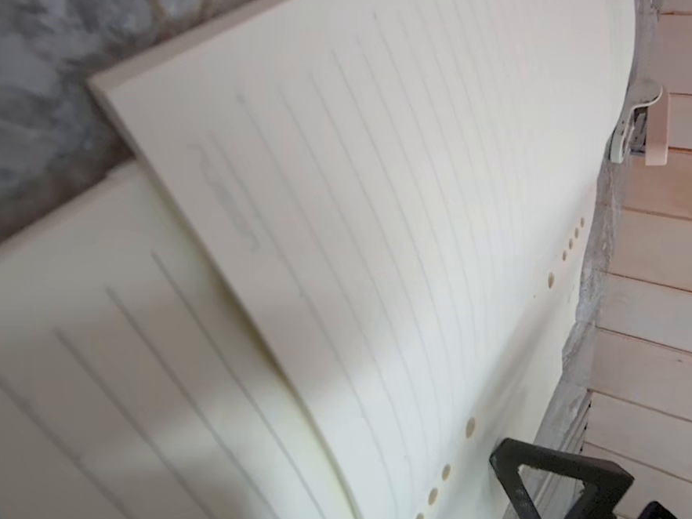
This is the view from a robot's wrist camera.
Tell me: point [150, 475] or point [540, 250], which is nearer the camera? point [150, 475]
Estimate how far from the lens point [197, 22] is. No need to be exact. 4 inches
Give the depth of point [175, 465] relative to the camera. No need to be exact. 4 inches
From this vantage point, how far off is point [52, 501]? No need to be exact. 3 inches
